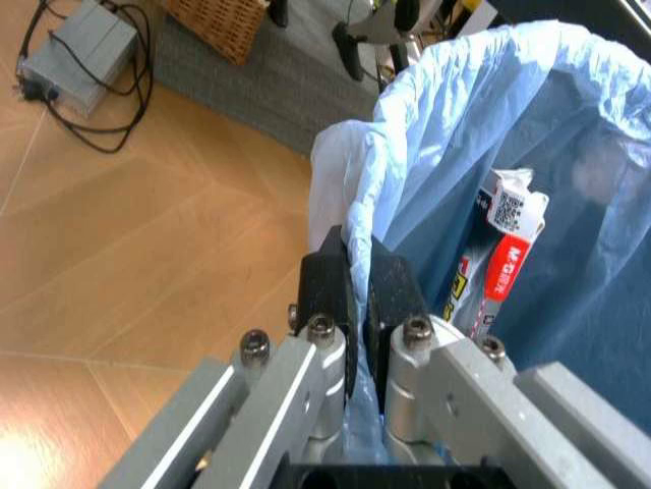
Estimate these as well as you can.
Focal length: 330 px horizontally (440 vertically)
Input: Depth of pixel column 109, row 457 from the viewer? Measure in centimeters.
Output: Depth: 58.9 cm.
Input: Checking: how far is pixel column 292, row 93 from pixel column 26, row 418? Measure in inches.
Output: The distance is about 33.8 in.
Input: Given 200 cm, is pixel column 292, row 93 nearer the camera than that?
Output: yep
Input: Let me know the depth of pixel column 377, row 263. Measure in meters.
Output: I'd estimate 0.105 m.
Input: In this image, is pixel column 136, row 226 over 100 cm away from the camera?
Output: nope
